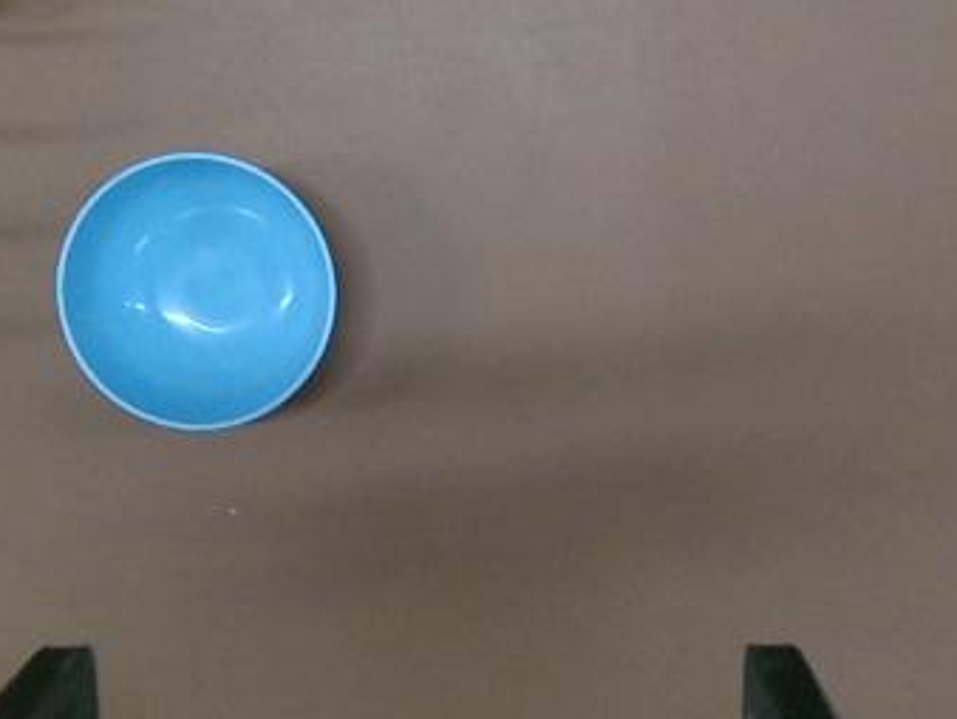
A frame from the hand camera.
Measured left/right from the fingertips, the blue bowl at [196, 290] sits 0.14 m left.
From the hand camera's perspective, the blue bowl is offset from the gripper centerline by 0.01 m up.
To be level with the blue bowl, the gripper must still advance 0.40 m.
